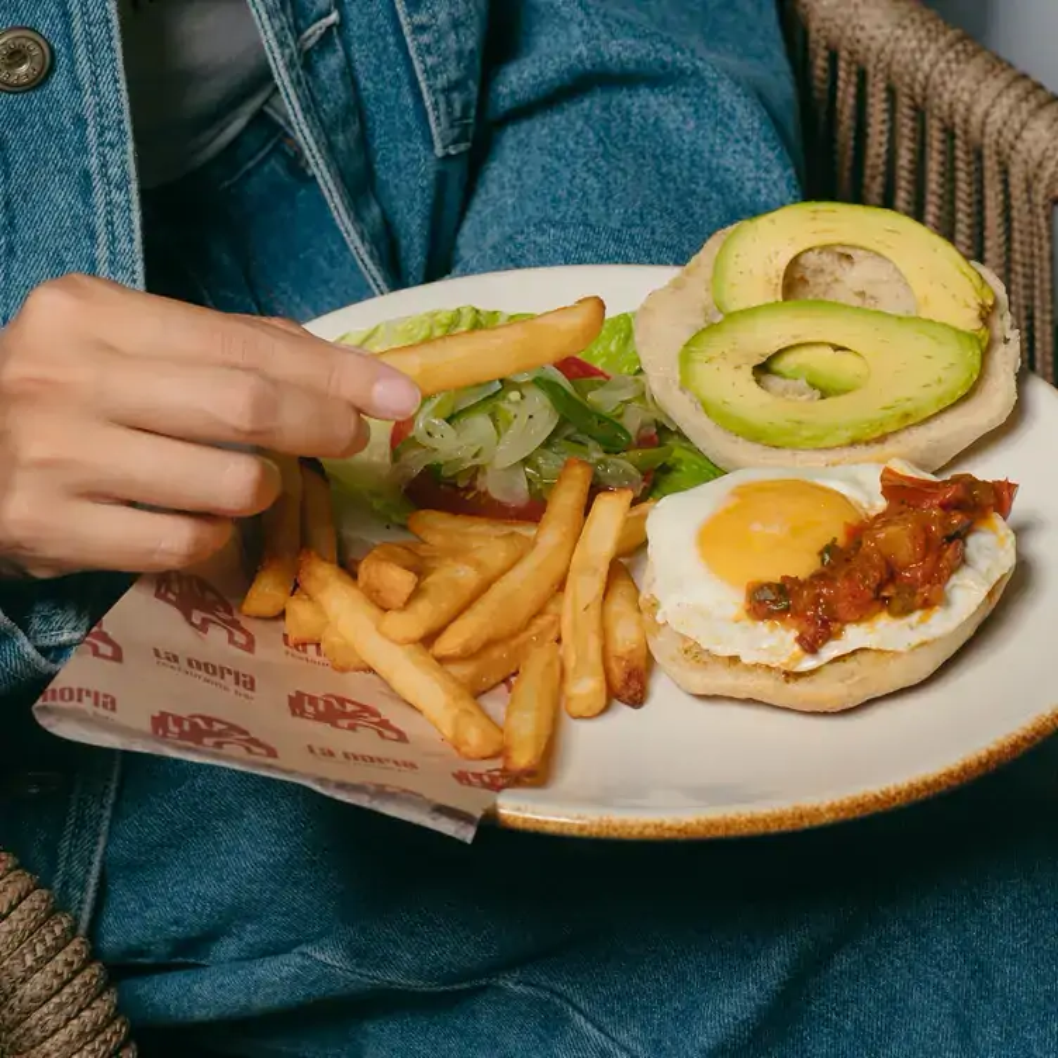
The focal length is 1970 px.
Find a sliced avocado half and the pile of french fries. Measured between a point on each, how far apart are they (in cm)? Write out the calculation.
Sliced avocado half: at (846, 417), depth ≈ 56.7 cm
Pile of french fries: at (470, 611), depth ≈ 52.4 cm
Offset across the image ≈ 12.0 cm
Depth offset = 56.7 - 52.4 = 4.3 cm
Total distance = √(offset across the image² + depth offset²) = √(12.0² + 4.3²) = 12.7 cm
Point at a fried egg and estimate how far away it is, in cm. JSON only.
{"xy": [791, 547], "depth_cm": 51.4}
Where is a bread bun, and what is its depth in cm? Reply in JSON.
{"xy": [825, 284], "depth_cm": 61.3}
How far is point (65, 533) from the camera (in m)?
0.494
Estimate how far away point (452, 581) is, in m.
0.529
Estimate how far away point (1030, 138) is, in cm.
67.7
